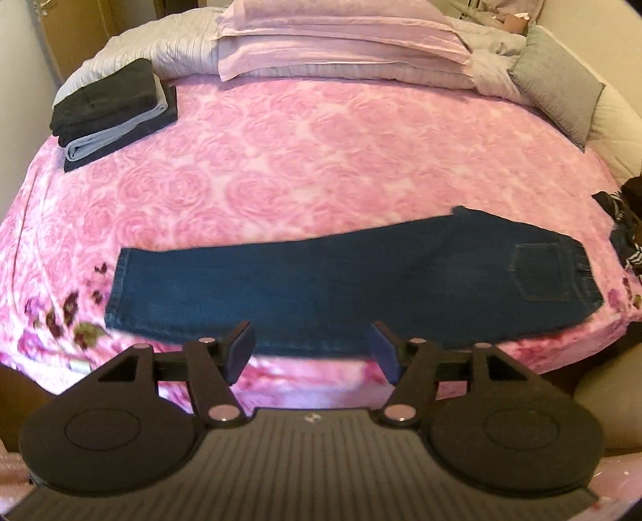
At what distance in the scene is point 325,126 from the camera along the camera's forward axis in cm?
64.5

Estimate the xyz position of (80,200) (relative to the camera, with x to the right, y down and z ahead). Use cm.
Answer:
(-53.0, -13.1, 49.0)

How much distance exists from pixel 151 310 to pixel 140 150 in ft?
1.409

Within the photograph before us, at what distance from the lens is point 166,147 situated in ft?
1.931

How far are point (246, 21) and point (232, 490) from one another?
35.51 inches

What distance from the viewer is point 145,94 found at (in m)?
0.531

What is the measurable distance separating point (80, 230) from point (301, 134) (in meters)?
0.521

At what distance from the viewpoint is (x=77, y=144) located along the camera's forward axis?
1.642 feet

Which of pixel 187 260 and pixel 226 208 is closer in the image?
pixel 187 260

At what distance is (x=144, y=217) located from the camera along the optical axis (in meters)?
0.480

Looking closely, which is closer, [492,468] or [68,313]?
[492,468]

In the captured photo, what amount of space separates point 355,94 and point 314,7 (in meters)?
0.286

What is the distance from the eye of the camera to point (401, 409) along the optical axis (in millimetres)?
62

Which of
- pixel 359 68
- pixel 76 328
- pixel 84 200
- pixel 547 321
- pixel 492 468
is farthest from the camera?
pixel 359 68

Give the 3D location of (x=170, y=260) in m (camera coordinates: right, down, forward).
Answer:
(-0.240, 0.001, 0.433)

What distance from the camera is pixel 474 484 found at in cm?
3.7

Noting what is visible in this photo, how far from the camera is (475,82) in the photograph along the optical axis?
0.764 m

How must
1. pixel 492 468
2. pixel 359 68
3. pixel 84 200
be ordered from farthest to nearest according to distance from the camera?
pixel 359 68 → pixel 84 200 → pixel 492 468

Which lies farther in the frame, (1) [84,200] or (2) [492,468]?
(1) [84,200]

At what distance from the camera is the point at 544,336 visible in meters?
0.409

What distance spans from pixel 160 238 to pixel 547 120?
134.0 centimetres

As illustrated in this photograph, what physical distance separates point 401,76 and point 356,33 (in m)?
0.197

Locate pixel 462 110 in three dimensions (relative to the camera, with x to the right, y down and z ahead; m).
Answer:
(0.436, -0.454, 0.750)
